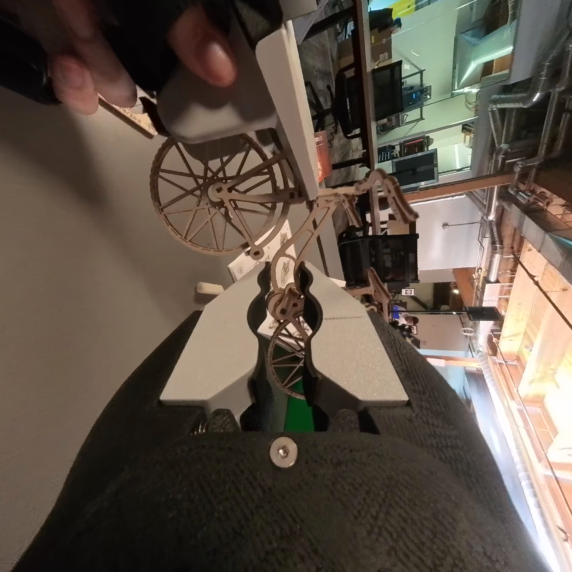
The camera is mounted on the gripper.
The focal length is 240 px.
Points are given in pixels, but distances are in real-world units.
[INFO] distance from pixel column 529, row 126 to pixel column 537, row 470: 581.0 cm.
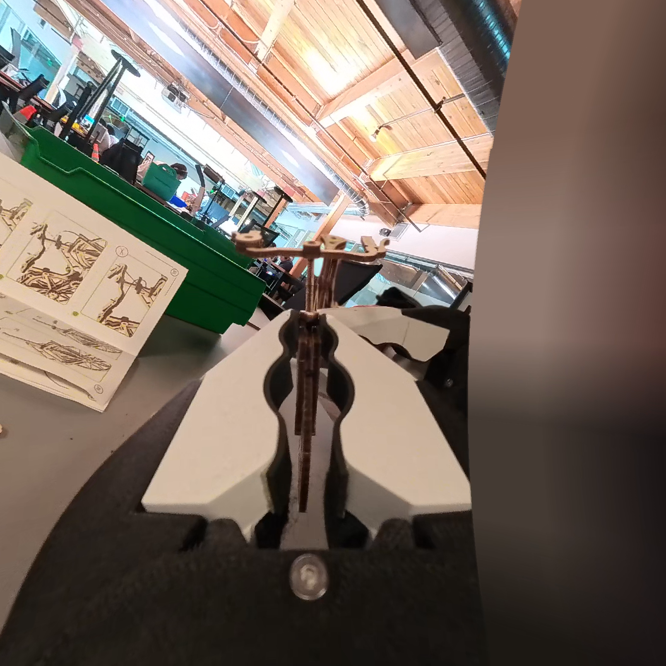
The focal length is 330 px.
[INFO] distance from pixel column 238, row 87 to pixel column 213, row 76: 40.0 cm.
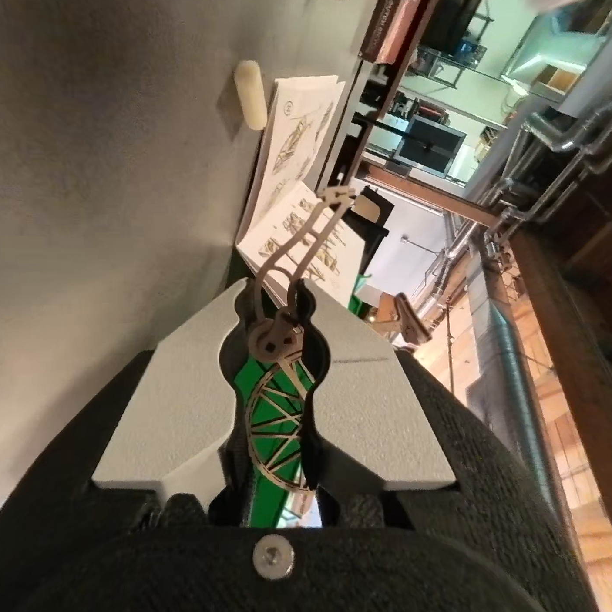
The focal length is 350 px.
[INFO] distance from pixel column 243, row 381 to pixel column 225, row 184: 19.2 cm.
